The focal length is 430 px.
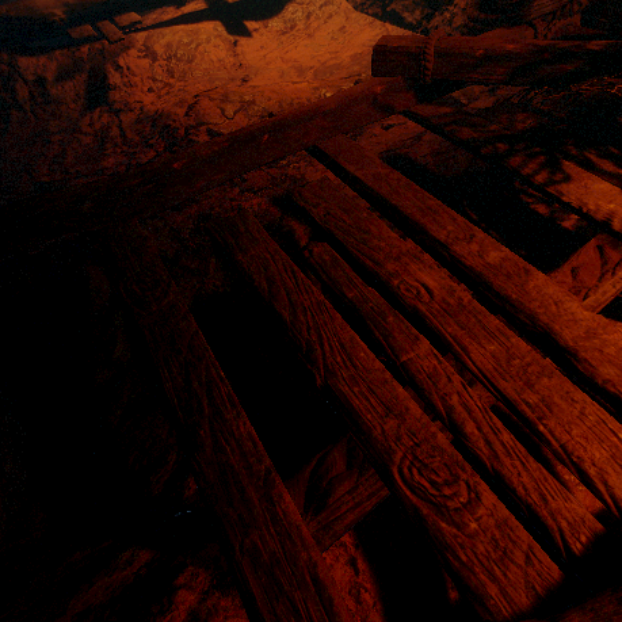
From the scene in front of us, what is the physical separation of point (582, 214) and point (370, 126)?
6.60 ft

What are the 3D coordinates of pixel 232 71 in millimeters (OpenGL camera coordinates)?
(-882, 2567, -4883)

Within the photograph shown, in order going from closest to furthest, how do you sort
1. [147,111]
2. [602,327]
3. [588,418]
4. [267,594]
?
[267,594]
[588,418]
[602,327]
[147,111]

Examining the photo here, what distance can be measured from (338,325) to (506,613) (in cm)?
104

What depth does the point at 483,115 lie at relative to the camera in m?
2.80

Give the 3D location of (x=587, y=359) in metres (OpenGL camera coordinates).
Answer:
(0.94, -0.18, -1.59)

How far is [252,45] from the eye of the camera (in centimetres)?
528

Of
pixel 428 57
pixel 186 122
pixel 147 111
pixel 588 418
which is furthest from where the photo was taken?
pixel 147 111

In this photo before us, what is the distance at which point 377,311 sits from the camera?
1804 millimetres

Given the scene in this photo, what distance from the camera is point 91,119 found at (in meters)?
4.36

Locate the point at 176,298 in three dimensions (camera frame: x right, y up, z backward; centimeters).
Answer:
(-60, 5, -186)

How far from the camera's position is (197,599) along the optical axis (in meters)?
1.13

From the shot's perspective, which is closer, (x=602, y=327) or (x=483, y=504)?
(x=483, y=504)

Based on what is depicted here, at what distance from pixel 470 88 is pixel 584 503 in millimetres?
3583

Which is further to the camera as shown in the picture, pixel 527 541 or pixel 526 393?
pixel 526 393

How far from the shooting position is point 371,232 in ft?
6.99

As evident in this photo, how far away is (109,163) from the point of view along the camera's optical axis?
12.5ft

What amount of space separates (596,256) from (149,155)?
320 centimetres

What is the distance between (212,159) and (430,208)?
3.78ft

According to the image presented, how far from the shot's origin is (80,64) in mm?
4624

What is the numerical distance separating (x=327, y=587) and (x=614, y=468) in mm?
922

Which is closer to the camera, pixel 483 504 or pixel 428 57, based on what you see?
pixel 483 504

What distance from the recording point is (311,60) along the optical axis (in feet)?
16.5
